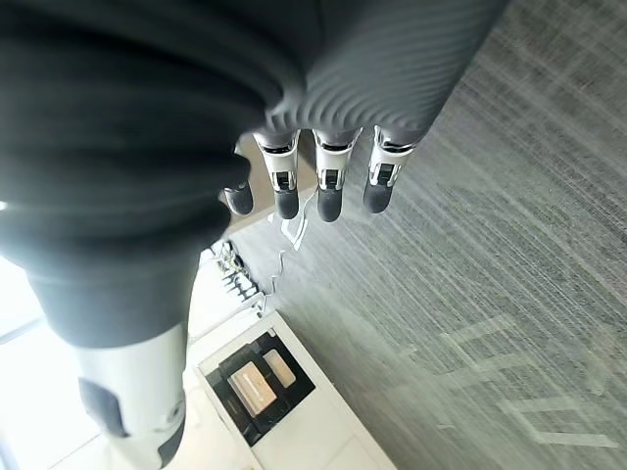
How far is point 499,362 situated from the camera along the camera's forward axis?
1.007 m

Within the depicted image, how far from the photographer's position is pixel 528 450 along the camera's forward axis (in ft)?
3.586

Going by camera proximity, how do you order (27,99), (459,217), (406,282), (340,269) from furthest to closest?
(340,269)
(406,282)
(459,217)
(27,99)

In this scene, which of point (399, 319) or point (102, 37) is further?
point (399, 319)

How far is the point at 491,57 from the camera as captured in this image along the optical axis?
62.9 cm

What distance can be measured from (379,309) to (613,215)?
0.894 metres

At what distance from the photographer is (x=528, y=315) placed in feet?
2.774

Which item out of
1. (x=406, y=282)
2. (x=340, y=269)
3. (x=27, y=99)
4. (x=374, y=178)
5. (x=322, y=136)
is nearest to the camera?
(x=27, y=99)

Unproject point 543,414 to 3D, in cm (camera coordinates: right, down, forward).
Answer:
(76.7, 50.5, 96.9)

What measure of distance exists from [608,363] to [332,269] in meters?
1.000

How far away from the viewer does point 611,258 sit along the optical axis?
2.070ft

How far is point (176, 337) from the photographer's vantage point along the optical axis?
0.064 metres

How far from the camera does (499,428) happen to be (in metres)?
1.161

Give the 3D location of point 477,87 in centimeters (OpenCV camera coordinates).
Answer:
(39.2, -36.2, 67.7)

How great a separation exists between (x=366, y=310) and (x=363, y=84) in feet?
4.790

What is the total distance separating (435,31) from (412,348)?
141.6 cm

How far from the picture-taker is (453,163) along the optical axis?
0.803 metres

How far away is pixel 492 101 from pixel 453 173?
0.190m

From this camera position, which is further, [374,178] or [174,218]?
[374,178]

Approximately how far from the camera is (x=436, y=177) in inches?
33.76

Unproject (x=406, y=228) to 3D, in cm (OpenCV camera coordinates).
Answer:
(35.9, -8.0, 102.8)

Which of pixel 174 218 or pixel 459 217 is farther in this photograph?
pixel 459 217

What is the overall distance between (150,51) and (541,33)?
772mm
